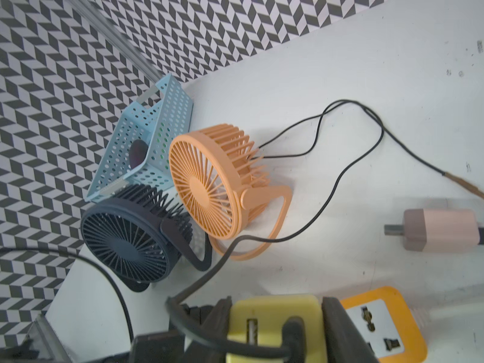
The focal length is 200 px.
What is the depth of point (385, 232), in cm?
19.3
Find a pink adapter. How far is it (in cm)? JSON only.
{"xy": [440, 229], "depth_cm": 16.2}
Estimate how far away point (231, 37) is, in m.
0.485
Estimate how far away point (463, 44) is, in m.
0.250
